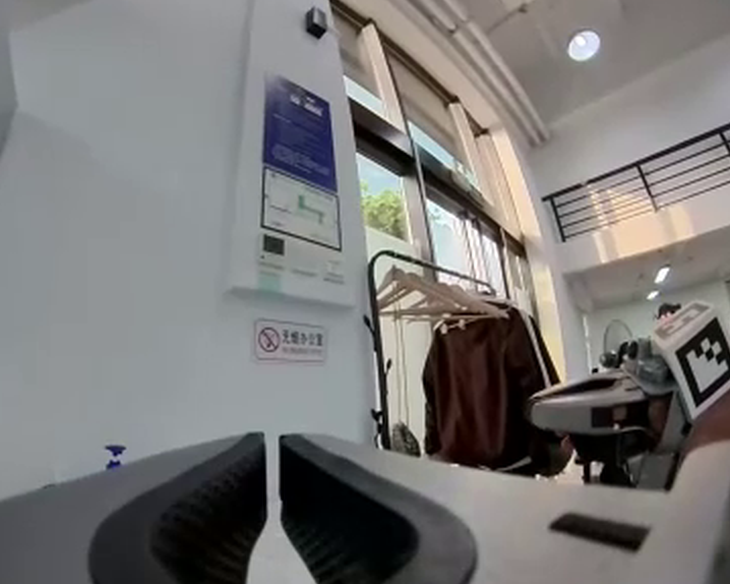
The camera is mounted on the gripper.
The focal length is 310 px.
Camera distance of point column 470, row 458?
1.35 meters

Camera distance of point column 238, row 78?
0.87 meters

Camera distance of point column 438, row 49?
3.24 meters

